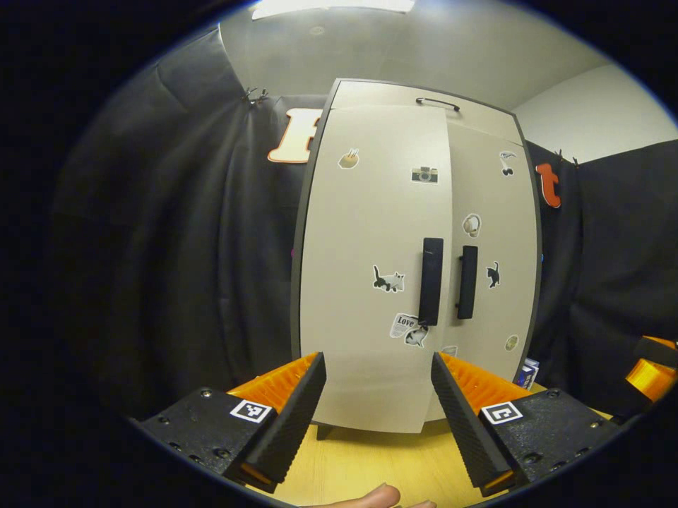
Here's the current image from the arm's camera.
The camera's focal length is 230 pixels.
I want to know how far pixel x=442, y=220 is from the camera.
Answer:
About 154 millimetres.
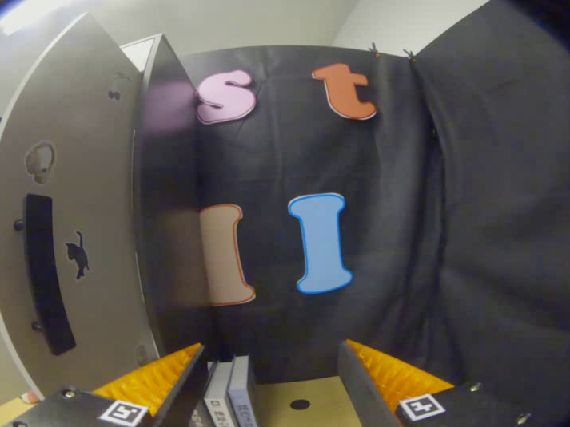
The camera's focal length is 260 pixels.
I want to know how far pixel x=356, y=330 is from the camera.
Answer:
About 697 millimetres.
